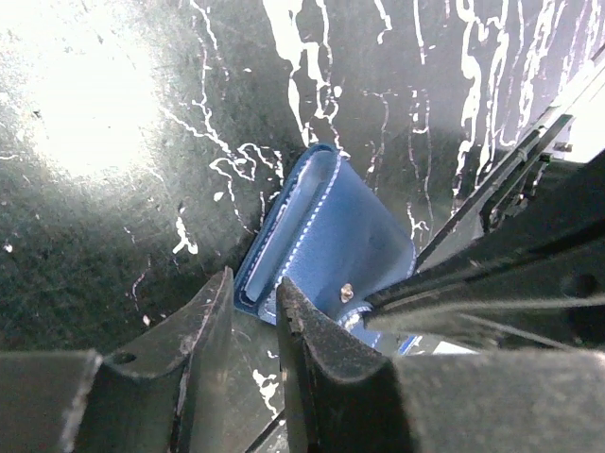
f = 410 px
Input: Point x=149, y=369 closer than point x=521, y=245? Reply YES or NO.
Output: YES.
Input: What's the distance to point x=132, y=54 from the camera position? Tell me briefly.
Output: That's 10.8 cm.
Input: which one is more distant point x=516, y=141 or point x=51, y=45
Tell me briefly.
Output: Point x=516, y=141 is further.
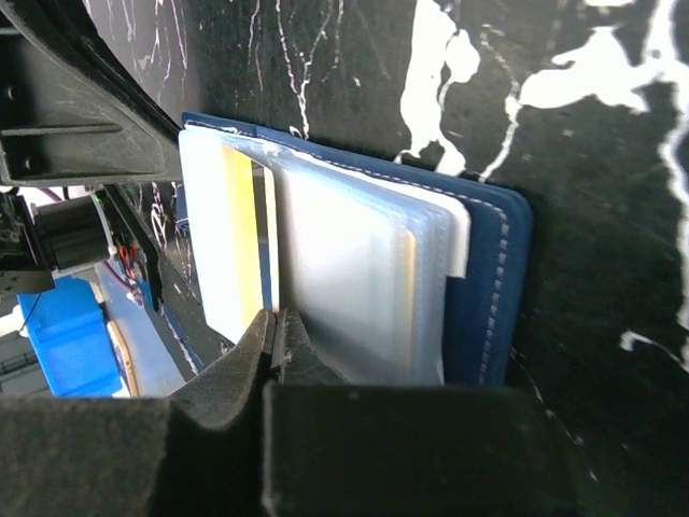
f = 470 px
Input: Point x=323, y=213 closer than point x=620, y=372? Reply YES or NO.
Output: NO.
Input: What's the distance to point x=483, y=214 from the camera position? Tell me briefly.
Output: That's 9.4 cm.
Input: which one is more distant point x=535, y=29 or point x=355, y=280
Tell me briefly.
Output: Point x=355, y=280 is further.
